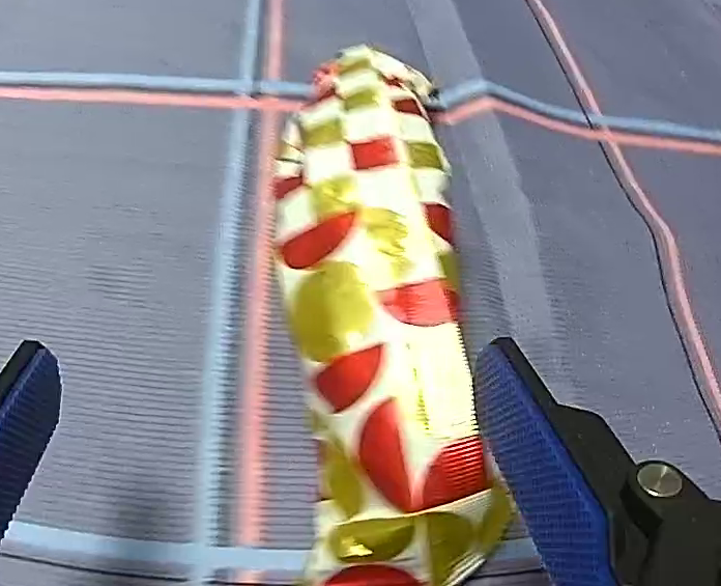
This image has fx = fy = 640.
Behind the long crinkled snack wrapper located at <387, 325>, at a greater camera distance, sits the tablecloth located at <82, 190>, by 54 mm.
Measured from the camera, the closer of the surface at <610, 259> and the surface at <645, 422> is the surface at <645, 422>.
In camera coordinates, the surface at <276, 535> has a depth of 145 mm.
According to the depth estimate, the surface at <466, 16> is 293 mm from the camera.
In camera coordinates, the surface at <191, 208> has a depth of 197 mm.
